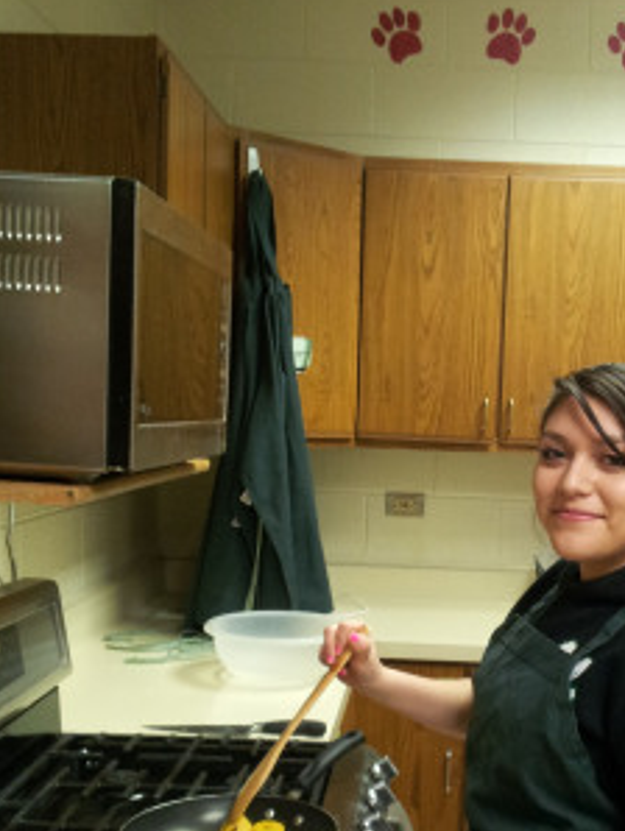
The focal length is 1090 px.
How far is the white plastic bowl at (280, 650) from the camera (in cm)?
218.6
